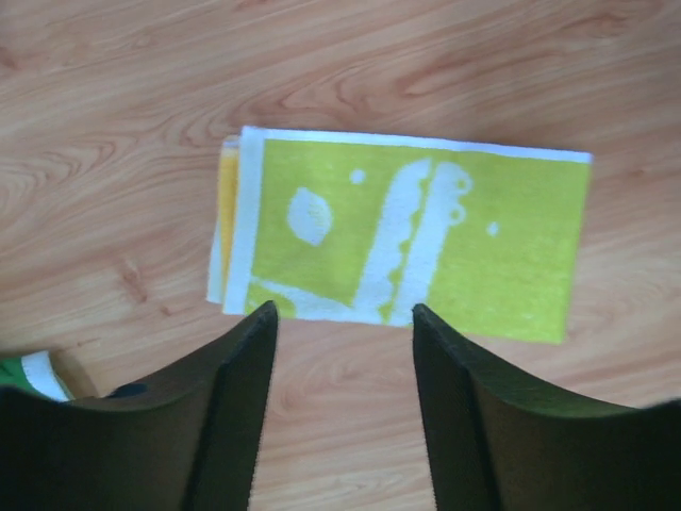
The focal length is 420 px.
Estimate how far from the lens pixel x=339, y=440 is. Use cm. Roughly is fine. Roughly 32 centimetres
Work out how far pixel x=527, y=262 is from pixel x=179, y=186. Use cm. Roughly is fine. Roughly 25 centimetres
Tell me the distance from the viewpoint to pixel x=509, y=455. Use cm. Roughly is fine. Roughly 6 centimetres
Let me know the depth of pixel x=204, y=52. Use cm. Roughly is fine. Roughly 28 centimetres
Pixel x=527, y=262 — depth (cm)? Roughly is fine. Roughly 28 centimetres
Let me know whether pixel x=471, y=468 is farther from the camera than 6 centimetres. Yes
